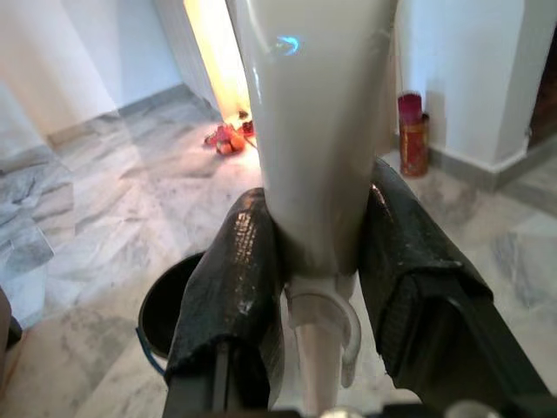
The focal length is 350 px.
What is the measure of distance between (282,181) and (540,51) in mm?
1222

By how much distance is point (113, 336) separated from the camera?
1085 mm

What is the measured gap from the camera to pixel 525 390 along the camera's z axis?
7.2 cm

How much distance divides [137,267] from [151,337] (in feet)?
2.00

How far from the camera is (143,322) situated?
2.493ft

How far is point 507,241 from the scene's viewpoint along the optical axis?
102.7cm

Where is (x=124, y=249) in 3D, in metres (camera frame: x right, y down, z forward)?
(-0.624, 0.181, 1.422)

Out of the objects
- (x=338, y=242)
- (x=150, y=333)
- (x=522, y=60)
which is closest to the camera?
(x=338, y=242)

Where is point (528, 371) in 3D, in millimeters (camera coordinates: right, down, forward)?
(52, 35, 74)

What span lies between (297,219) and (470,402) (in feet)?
0.19

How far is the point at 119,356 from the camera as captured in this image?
3.357 feet

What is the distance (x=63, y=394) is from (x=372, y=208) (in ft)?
3.95

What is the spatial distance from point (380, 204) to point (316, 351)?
47 millimetres

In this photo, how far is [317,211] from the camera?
67 mm

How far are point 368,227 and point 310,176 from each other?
17mm

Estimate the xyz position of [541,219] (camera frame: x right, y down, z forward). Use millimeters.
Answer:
(794, 46, 1060)

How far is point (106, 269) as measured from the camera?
1348 millimetres

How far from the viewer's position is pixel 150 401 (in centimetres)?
90.6

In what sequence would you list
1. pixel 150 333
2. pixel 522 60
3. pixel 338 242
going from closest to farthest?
pixel 338 242 < pixel 150 333 < pixel 522 60

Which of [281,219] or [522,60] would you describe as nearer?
[281,219]

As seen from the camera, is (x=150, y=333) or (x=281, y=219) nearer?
(x=281, y=219)

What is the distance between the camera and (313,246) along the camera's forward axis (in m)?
0.07
